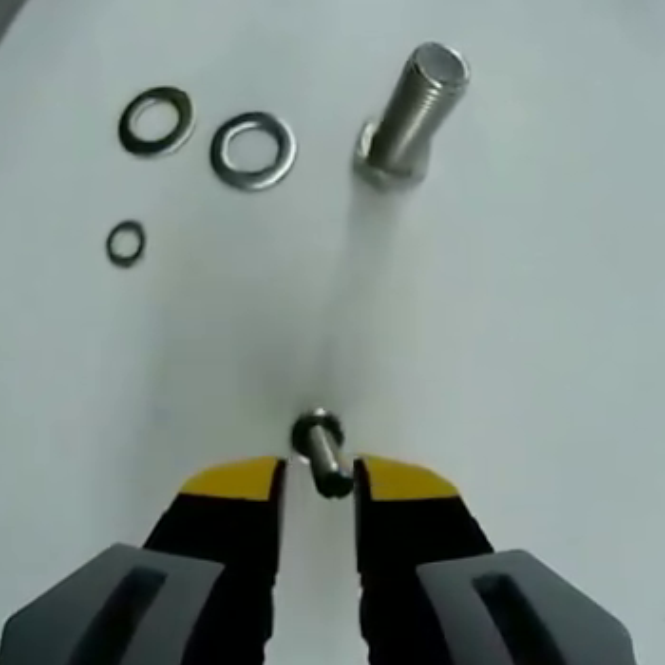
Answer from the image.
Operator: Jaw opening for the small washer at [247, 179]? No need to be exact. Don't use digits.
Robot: Three centimetres
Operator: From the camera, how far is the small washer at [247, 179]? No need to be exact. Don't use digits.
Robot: Sixteen centimetres
